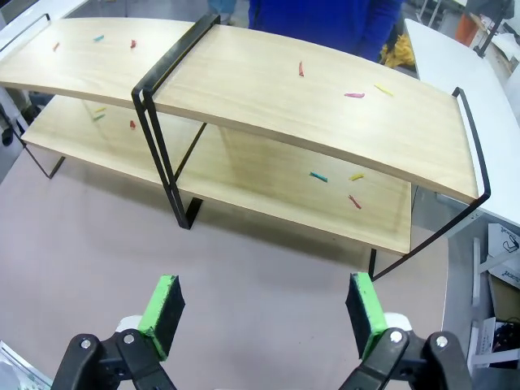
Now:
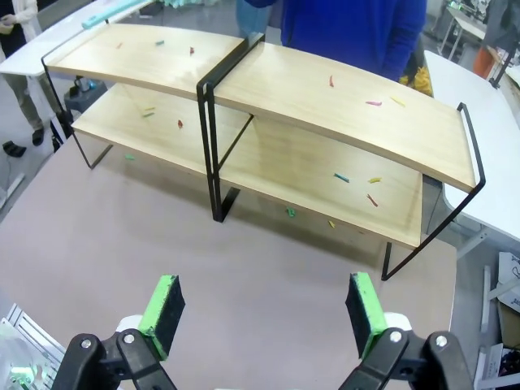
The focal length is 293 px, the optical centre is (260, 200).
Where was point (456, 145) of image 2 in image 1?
[454, 143]
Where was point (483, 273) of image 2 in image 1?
[472, 245]
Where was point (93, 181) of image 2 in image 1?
[53, 192]
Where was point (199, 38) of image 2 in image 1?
[143, 28]
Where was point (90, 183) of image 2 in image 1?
[50, 194]
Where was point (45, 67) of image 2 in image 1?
out of view
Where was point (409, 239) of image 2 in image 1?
[399, 245]
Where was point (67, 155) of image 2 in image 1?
[26, 165]
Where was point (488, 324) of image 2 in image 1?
[480, 298]
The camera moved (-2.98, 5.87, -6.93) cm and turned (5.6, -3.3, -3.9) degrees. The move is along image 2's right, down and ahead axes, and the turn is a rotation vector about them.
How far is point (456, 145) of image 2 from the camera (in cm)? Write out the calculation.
Match in image 1: (454, 143)
Lens distortion: too large to triangulate
Depth ≈ 37.0 cm
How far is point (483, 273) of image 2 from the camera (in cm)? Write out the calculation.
Match in image 1: (472, 245)
Lens distortion: too large to triangulate
Depth ≈ 145.7 cm
